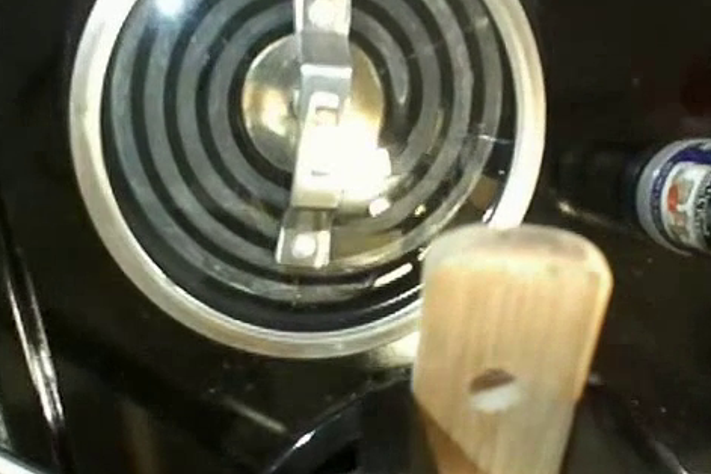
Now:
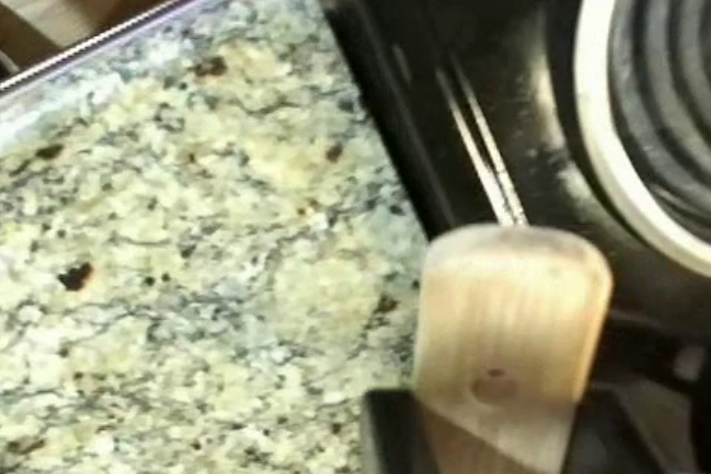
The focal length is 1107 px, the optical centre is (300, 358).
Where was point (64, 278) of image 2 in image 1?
out of view
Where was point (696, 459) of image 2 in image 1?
out of view
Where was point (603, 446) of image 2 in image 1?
on the gripper
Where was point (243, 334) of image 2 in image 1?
out of view
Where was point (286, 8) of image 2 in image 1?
out of view
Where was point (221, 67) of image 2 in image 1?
out of view
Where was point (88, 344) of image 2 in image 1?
out of view
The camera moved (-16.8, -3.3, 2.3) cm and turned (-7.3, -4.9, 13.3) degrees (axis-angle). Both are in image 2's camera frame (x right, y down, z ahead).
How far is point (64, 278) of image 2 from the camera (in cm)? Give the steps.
Same point in image 1: out of view, so can't triangulate
Depth ≈ 44.2 cm
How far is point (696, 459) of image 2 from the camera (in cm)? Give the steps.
Same point in image 1: out of view, so can't triangulate
Depth ≈ 45.0 cm
